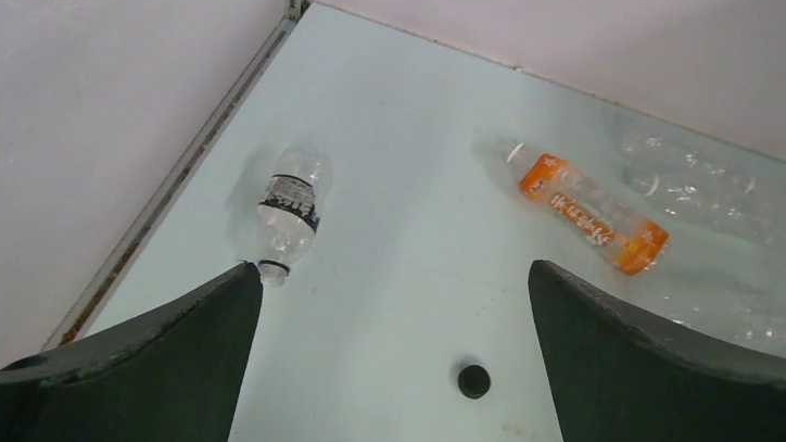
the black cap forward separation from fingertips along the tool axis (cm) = 8
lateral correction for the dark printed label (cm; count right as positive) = -10
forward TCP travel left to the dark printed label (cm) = 23
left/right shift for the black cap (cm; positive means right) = 7
